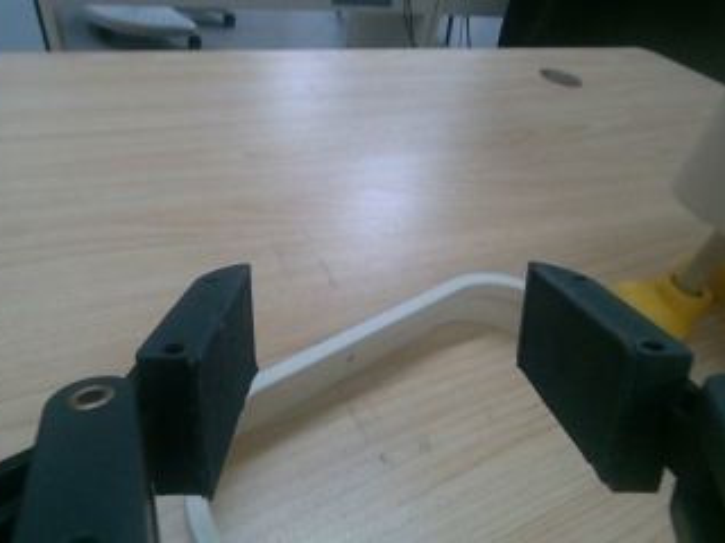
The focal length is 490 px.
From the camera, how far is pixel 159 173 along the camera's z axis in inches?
11.46

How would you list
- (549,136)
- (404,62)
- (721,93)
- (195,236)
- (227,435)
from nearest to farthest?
(227,435) < (195,236) < (549,136) < (404,62) < (721,93)

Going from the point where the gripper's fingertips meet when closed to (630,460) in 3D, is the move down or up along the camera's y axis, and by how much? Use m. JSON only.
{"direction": "down", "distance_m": 0.021}

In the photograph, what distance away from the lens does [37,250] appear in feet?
0.749

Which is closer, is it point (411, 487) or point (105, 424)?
point (105, 424)

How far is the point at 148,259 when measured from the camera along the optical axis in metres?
0.238

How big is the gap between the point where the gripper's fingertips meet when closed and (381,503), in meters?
0.096

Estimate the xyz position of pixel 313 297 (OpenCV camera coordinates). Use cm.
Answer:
(-2.4, 1.3, 24.0)

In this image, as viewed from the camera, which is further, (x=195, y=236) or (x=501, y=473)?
(x=195, y=236)

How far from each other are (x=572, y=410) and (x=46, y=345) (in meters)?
0.196

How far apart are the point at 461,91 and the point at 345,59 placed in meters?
0.116

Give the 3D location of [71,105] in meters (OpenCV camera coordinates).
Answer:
(-0.202, -0.116, 0.330)

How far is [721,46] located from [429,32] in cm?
81.1

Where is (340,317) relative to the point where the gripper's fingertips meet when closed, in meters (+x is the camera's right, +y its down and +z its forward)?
(-0.015, 0.015, 0.121)

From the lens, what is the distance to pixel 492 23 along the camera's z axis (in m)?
1.776

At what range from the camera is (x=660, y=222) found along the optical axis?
35.6 centimetres

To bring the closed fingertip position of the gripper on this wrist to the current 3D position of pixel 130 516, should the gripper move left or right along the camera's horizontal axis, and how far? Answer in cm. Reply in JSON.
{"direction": "left", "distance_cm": 2.7}

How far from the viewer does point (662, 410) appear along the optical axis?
7.3 cm

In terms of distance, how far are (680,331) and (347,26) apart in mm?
2101

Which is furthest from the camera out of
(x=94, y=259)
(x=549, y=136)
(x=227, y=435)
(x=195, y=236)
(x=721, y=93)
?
(x=721, y=93)

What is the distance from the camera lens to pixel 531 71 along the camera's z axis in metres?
0.547

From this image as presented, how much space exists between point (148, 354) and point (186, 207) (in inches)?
8.68

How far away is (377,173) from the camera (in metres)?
0.336

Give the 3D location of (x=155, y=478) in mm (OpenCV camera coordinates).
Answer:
(-31, 31, 71)

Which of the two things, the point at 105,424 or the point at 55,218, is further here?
the point at 55,218

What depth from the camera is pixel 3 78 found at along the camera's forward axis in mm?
340

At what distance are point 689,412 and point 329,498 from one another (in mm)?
130
